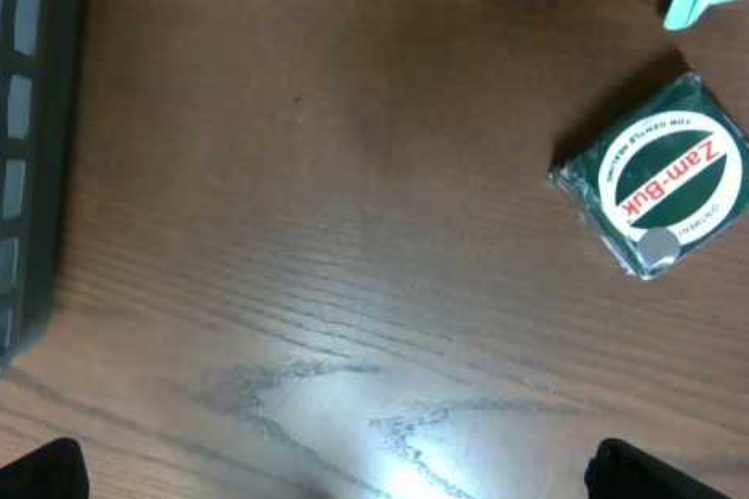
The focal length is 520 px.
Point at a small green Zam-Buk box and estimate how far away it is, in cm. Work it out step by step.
Location: (671, 176)
Edges: (623, 120), (708, 238)
Size in pixels = √((708 − 623)² + (238 − 120)²) = 145 px
True size ≈ 6.1 cm
Distance from the camera = focal length × true size / size in pixels = 520 × 6.1 / 145 = 21.9 cm
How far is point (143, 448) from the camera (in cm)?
31.1
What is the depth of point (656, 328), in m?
0.249
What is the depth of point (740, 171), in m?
0.210
